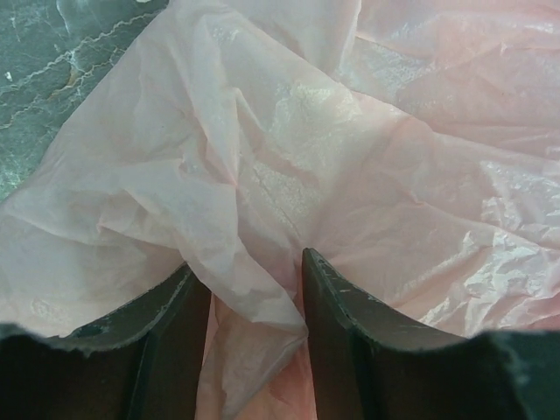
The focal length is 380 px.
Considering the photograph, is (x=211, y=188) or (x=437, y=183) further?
(x=437, y=183)

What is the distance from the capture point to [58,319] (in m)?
0.13

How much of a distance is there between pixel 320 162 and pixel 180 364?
0.277 ft

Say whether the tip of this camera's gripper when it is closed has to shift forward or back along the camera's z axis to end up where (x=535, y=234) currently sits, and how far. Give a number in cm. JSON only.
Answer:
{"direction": "forward", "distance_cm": 2.4}

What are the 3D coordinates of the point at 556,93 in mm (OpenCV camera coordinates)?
(120, -51, 170)

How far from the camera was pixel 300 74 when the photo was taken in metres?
0.14

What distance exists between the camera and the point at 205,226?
0.367ft

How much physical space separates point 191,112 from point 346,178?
0.201 feet

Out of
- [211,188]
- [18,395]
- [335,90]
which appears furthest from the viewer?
[335,90]

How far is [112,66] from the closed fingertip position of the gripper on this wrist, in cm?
10.2

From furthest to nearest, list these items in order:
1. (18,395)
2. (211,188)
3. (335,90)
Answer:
(335,90)
(211,188)
(18,395)

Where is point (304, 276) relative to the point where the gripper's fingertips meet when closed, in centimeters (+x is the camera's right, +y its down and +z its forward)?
(1.8, 0.6, -1.0)

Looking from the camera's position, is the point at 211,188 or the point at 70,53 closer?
the point at 211,188

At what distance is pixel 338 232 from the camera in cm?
14.2

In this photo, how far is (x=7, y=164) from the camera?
15.0cm

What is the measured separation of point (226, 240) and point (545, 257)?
151mm

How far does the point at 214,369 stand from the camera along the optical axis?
124 mm

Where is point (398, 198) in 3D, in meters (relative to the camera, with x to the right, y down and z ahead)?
(0.045, -0.005, 0.146)

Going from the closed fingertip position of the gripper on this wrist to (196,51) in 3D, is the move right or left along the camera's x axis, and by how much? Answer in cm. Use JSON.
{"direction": "left", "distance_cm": 1.9}

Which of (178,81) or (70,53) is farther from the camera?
(70,53)

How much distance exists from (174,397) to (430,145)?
128 millimetres

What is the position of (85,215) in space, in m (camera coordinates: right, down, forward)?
(-0.064, 0.002, 0.121)

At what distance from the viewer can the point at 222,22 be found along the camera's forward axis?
13.2 centimetres

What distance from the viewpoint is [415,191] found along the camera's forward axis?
5.82 inches

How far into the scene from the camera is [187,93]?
0.407 ft

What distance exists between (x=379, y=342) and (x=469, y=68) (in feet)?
0.47

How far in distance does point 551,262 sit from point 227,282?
0.508ft
